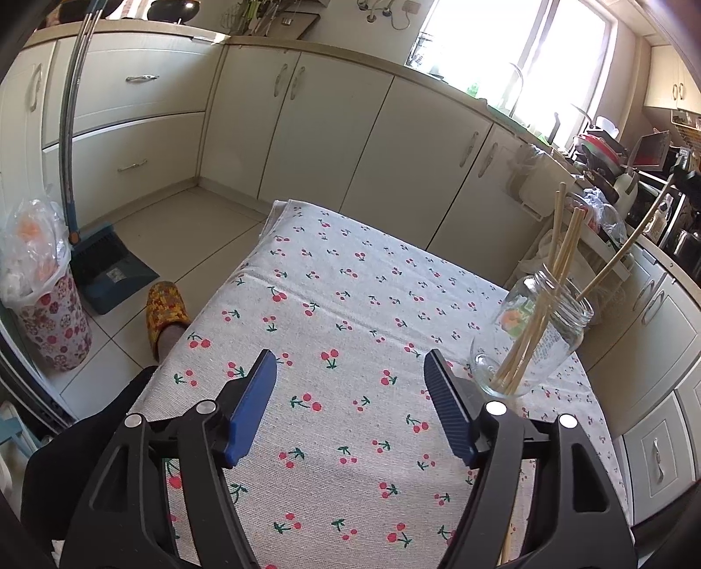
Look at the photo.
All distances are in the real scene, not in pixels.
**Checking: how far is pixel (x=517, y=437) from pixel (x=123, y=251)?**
about 791 millimetres

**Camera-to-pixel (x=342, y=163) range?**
about 935 millimetres

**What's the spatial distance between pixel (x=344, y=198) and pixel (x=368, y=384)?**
about 921 millimetres

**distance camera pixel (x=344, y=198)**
about 1010 millimetres

